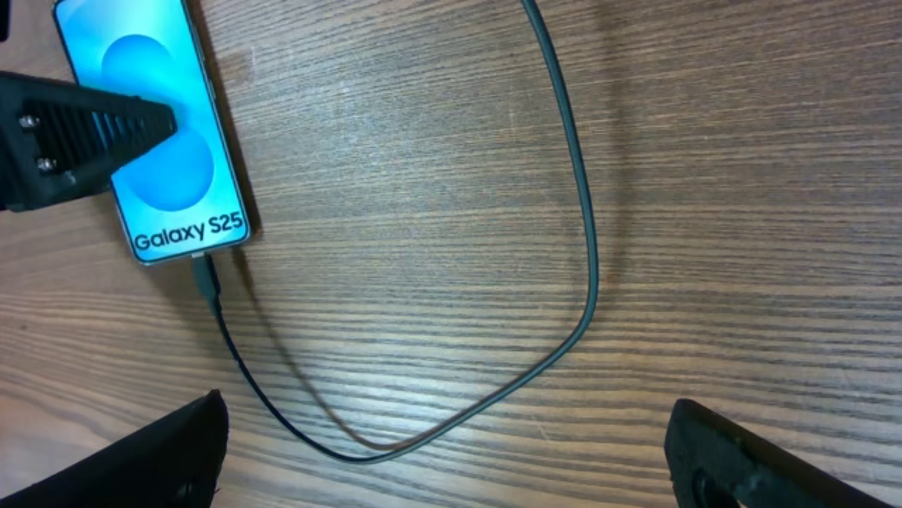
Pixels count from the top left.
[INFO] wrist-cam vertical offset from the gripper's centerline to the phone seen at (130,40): Up by 0.074 m.
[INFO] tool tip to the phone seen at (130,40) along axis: 0.199 m.
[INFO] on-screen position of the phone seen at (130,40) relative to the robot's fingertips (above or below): Above.
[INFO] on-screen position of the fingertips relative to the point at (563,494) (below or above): Above.
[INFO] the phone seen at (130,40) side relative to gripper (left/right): Left.
